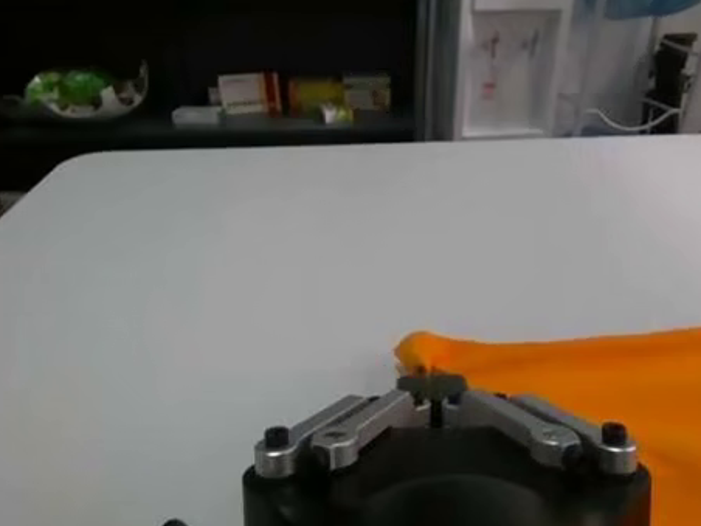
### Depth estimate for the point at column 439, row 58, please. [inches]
around 57.2 in

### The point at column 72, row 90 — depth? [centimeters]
around 142.9 cm

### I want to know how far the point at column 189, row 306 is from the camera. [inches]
around 11.4 in

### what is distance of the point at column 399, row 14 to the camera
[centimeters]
around 151.1 cm

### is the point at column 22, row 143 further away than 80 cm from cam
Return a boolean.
true

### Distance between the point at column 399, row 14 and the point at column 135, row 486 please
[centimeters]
around 156.4 cm

